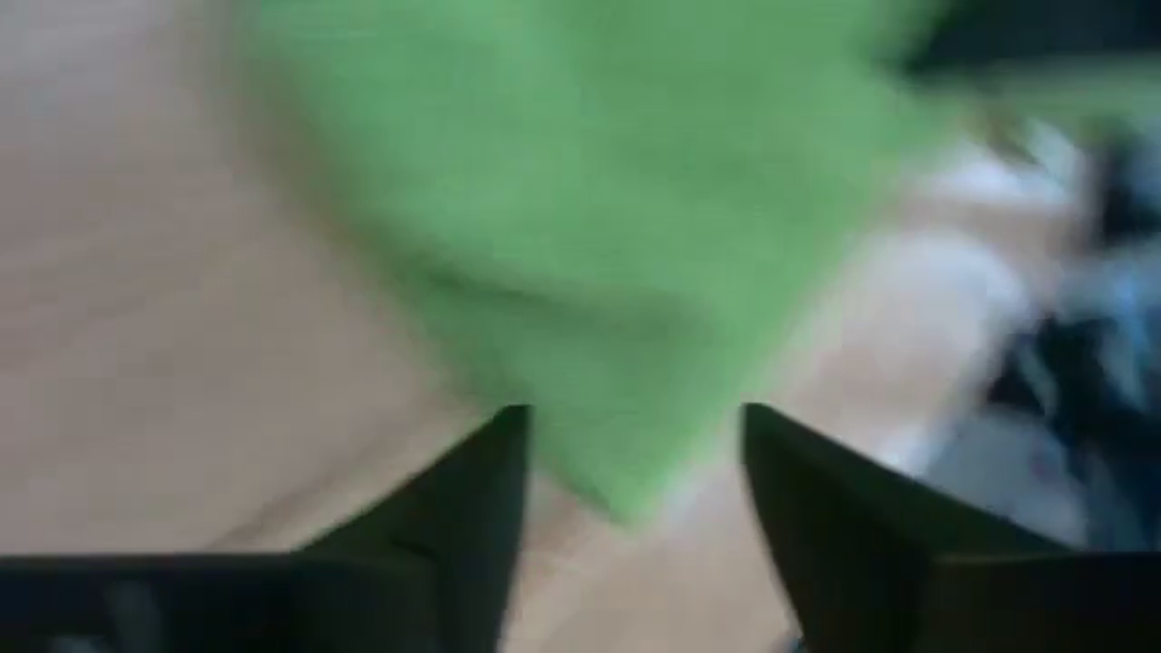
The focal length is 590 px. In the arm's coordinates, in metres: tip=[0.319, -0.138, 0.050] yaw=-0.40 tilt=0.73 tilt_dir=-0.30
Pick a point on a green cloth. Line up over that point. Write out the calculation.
Green cloth: pixel (610, 162)
Spot straight below the gripper: (485, 365)
Gap right in the image ≈ 0.043 m
Gap up in the image ≈ 0.048 m
Image right, in the arm's axes = (cos(yaw), sin(yaw)) = (cos(-0.40), sin(-0.40)) = (0.921, -0.389)
Image up, in the arm's axes = (-sin(yaw), cos(yaw)) = (0.389, 0.921)
Move = gap right × image right + gap up × image up = 0.043 × (0.921, -0.389) + 0.048 × (0.389, 0.921) = (0.058, 0.027) m
New position = tip + move = (0.319, -0.138) + (0.058, 0.027) = (0.377, -0.111) m
Distance to move = √(0.058² + 0.027²) = 0.064 m
Lined up to begin with (within 0.02 m)? 0.064 ≥ 0.02, so no
